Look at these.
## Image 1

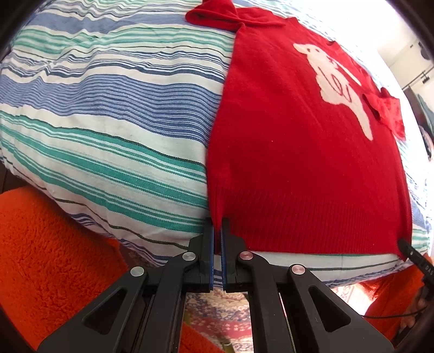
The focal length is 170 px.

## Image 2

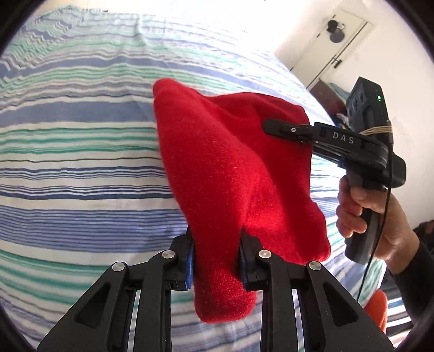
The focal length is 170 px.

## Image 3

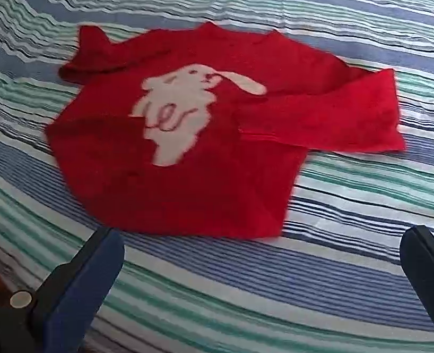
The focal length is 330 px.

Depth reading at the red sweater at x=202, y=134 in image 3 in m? About 0.40 m
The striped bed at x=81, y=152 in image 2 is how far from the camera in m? About 0.19 m
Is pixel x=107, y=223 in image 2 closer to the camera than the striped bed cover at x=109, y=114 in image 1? No
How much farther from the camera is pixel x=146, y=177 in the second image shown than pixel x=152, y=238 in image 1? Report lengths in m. 0.13 m
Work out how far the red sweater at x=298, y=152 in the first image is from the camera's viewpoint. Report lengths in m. About 0.12 m
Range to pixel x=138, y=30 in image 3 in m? About 0.60 m
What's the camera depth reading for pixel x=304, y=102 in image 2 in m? About 0.67 m
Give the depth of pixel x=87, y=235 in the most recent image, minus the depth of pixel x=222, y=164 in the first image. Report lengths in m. 0.21 m
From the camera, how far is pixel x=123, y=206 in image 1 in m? About 0.09 m
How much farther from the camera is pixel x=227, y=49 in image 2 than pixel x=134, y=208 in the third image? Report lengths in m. 0.33 m
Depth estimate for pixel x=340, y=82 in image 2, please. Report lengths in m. About 1.61 m
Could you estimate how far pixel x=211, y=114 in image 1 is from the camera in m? About 0.12 m
